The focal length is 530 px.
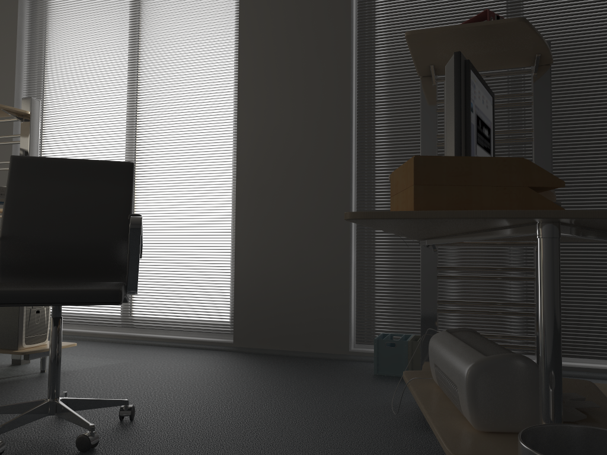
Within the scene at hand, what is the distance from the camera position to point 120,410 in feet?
6.62

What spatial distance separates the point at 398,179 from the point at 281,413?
133 cm

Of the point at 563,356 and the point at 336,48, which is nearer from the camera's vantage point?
the point at 563,356

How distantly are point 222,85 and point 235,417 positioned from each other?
101 inches

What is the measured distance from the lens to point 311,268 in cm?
339

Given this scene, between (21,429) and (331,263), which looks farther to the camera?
(331,263)

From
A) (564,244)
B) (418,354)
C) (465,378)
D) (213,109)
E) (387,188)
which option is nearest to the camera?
(465,378)

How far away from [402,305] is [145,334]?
1916mm

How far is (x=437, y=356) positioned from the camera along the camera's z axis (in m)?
1.38

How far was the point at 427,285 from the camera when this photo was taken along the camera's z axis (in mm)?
2321

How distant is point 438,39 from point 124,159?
9.11 feet

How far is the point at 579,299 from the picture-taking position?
116 inches

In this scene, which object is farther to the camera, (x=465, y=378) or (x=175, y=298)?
(x=175, y=298)

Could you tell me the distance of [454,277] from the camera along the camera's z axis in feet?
7.58

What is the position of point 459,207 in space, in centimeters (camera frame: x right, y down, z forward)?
(31, -4, 105)

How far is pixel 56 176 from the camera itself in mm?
2171

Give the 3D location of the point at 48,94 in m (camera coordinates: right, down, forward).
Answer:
(-2.06, -1.07, 4.24)

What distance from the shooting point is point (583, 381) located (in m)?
1.57

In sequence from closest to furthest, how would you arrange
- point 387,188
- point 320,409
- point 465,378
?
point 465,378
point 320,409
point 387,188

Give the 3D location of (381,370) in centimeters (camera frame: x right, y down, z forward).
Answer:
(43, 78, 287)

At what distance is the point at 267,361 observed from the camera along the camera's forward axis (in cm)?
321

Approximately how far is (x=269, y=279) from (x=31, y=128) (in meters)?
1.71

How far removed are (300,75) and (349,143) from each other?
0.58 metres
